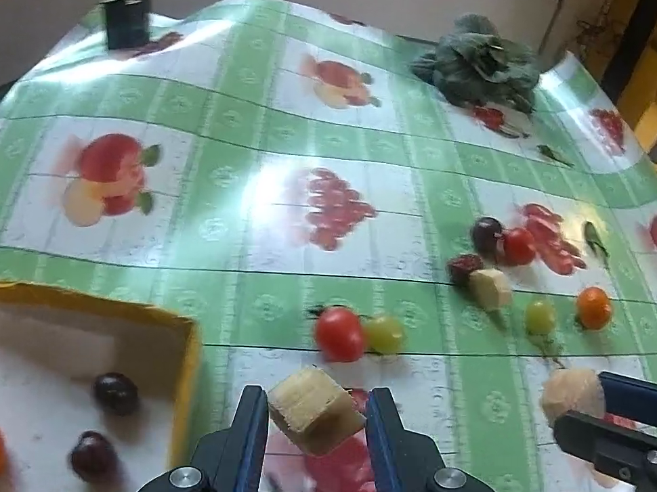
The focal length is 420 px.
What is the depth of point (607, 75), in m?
1.08
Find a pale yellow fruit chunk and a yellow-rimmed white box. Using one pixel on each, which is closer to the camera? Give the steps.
Pale yellow fruit chunk: pixel (315, 420), depth ≈ 11.3 cm
Yellow-rimmed white box: pixel (188, 382), depth ≈ 20.2 cm
Depths: 11.3 < 20.2
Closer to the camera: pale yellow fruit chunk
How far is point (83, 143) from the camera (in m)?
0.30
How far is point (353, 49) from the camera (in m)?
0.47
